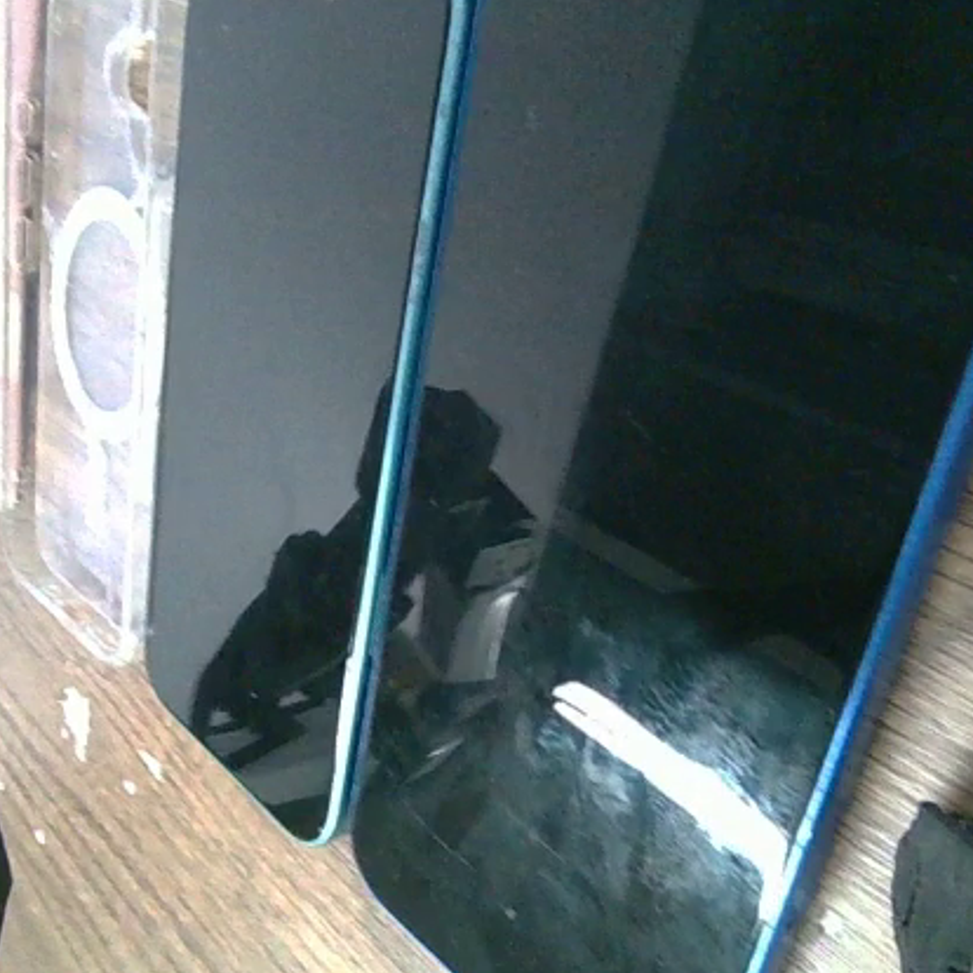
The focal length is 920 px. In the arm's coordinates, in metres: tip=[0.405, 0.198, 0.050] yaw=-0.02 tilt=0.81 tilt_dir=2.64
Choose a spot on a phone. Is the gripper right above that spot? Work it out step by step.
Phone: pixel (753, 215)
Going straight down, the gripper lands at: (615, 798)
Error right in the picture ≈ 0.018 m
Error up in the picture ≈ 0.067 m
Picture right, in the arm's axes = (cos(yaw), sin(yaw)) = (cos(-0.02), sin(-0.02)) = (1.000, -0.020)
Picture up, in the arm's axes = (-sin(yaw), cos(yaw)) = (0.020, 1.000)
Move = error right × picture right + error up × picture up = 0.018 × (1.000, -0.020) + 0.067 × (0.020, 1.000) = (0.019, 0.067) m
Target = tip + move = (0.405, 0.198) + (0.019, 0.067) = (0.424, 0.265) m
Length of the move = √(0.019² + 0.067²) = 0.070 m
Lined up (within 0.02 m)? 0.070 ≥ 0.02, so no
